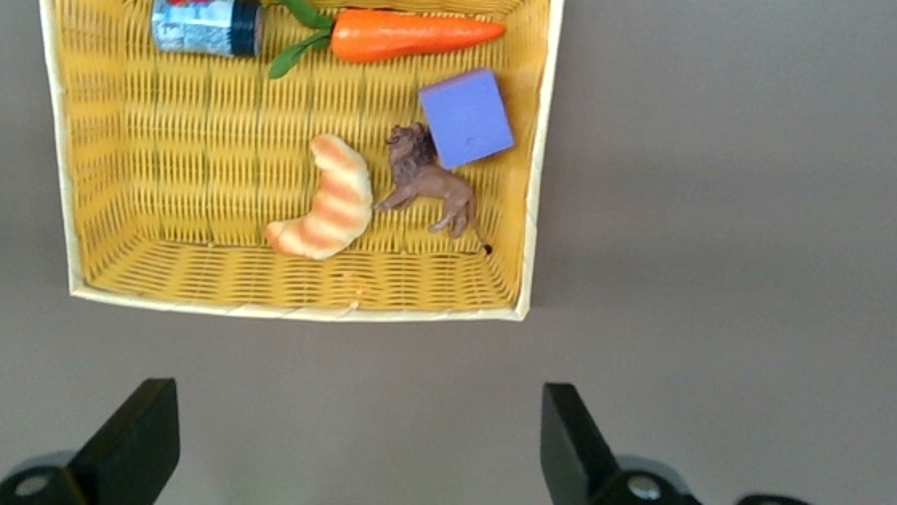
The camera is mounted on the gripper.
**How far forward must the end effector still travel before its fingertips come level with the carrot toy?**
Something like 34.4 centimeters.

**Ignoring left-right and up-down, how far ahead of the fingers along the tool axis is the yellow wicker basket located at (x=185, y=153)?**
That'd be 38.9 centimeters.

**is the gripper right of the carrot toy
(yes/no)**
Yes.

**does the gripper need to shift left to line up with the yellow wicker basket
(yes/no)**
Yes.

